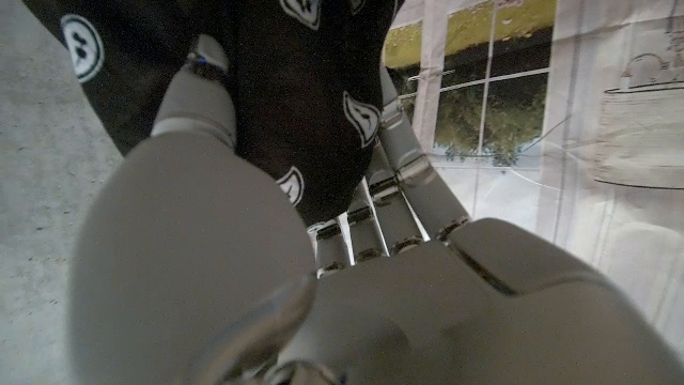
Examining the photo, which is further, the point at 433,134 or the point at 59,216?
the point at 59,216

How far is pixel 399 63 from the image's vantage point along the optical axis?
47.6 cm

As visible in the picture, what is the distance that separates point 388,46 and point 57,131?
822mm

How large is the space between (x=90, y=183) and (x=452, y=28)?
37.22 inches

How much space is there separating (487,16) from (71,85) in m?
0.944

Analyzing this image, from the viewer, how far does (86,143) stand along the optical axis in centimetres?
64.1

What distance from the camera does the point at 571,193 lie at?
1.055ft

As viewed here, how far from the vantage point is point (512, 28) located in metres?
0.365

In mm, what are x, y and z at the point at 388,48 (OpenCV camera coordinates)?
(105, -282, 486)

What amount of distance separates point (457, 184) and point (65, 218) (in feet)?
3.098

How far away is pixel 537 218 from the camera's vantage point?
343 mm

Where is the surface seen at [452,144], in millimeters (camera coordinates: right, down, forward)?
(196, -84, 403)

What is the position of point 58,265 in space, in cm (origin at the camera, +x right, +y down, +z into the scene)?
(-73.1, 16.1, 62.5)

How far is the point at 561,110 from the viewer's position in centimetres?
32.7

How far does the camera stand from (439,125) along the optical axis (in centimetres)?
42.0

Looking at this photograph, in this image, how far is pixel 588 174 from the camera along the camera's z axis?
313mm

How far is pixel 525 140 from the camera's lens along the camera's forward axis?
1.141 ft

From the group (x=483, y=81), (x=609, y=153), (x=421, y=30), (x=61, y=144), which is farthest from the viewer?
(x=61, y=144)

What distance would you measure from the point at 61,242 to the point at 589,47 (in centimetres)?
113.5

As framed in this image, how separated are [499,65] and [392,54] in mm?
195

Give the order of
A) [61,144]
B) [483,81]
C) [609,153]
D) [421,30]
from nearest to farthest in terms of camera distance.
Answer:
[609,153], [483,81], [421,30], [61,144]

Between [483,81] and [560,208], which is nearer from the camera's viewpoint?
[560,208]
